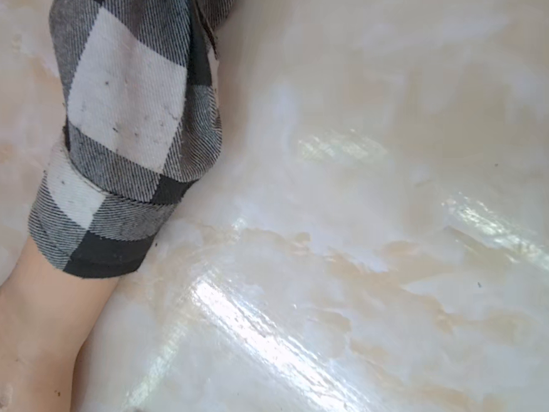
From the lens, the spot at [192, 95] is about fifteen centimetres away.
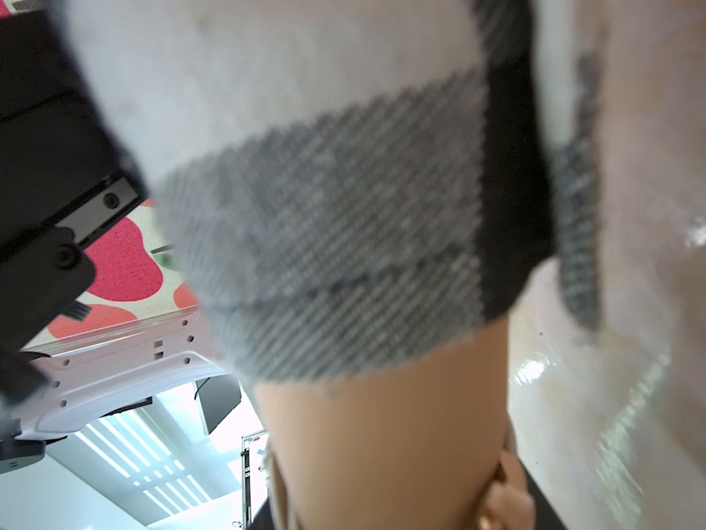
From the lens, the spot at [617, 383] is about nine centimetres away.
